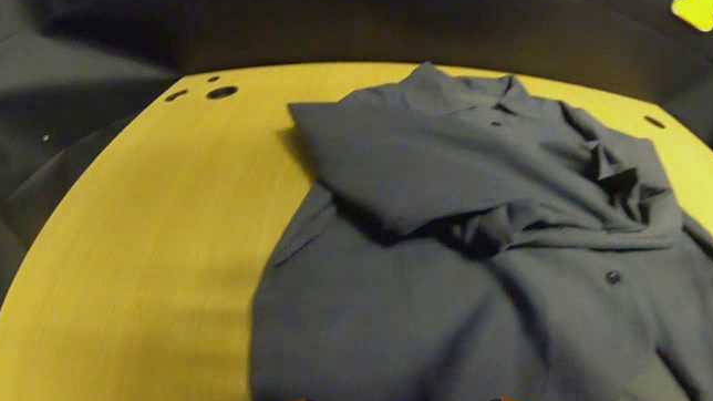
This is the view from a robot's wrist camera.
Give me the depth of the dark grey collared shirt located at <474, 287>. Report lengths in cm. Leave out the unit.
22.6

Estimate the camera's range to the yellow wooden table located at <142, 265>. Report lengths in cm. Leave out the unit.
25.6

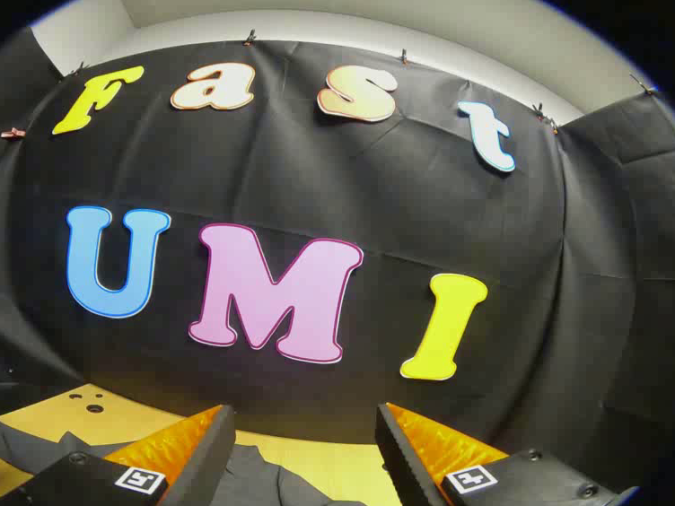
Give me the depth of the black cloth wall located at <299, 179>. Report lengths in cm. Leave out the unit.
67.2

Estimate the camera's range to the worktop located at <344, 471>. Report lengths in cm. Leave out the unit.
52.4

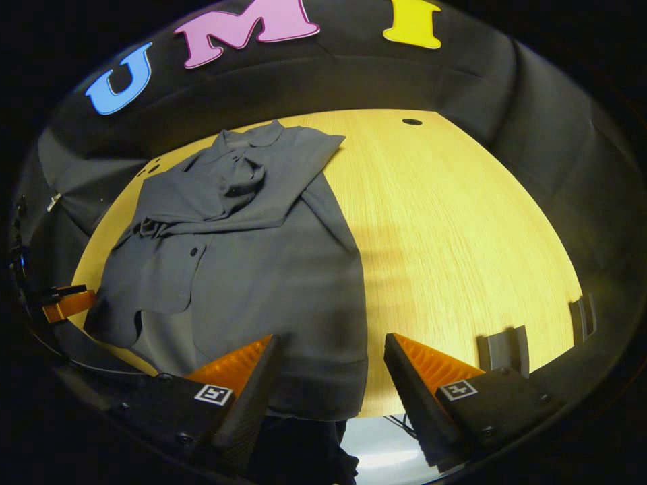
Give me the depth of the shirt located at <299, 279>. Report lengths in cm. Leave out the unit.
22.3

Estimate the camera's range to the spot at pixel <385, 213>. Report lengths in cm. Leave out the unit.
27.3

